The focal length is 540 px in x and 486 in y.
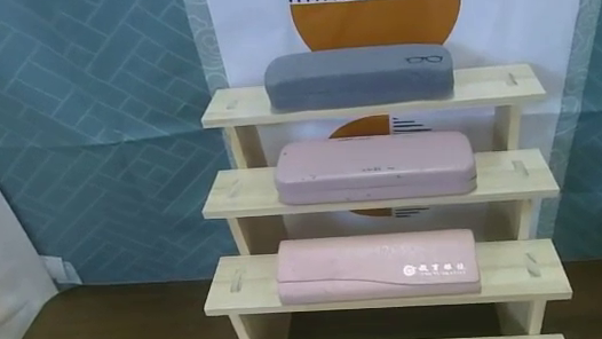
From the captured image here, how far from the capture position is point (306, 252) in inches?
17.26

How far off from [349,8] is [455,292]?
0.293 metres

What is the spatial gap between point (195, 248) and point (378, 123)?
305 millimetres

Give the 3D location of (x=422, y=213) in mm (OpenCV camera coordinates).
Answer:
(145, 58, 632)

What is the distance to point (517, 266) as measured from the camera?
16.77 inches

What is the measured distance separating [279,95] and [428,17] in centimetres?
16.2

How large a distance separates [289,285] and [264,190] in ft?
0.329

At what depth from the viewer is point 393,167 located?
42.8 centimetres

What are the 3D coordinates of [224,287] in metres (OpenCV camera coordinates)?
(-0.066, 0.113, 0.465)

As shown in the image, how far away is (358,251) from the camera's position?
43.1 cm

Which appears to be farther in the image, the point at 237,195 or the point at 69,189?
the point at 69,189

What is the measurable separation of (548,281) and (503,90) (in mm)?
182

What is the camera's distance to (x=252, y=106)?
51.0 cm

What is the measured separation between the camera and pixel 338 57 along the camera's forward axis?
1.555 ft

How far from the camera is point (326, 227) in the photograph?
2.126 feet

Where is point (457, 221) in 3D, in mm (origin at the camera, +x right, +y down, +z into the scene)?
(186, 68, 624)

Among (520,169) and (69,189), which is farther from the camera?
(69,189)

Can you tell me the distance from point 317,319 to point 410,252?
0.795 feet

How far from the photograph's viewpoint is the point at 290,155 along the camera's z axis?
1.551ft

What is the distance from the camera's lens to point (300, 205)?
455 mm
